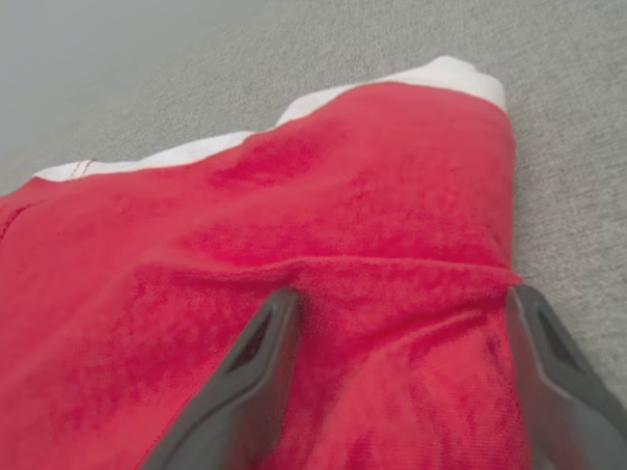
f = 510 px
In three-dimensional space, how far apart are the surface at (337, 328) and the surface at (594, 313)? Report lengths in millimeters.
roughly 51 mm
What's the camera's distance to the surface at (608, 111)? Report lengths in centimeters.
Somewhere near 11.6 cm.
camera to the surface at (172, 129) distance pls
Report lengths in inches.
I'd estimate 10.3 in.
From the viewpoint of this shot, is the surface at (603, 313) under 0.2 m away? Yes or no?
Yes
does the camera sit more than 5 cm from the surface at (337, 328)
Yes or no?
Yes
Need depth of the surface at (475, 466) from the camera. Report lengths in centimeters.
About 7.8 cm.
